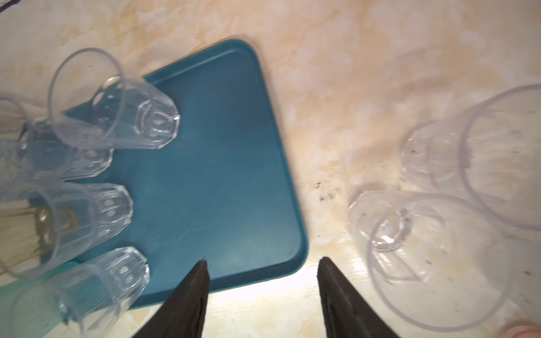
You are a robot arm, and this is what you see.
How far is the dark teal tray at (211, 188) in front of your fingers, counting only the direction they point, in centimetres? 14.3 cm
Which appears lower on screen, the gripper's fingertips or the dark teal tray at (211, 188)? the gripper's fingertips
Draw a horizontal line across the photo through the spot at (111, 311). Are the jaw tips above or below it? above
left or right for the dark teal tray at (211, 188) left
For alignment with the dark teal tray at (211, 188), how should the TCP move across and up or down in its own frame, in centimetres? 7.0 cm to the left, then 4.9 cm down
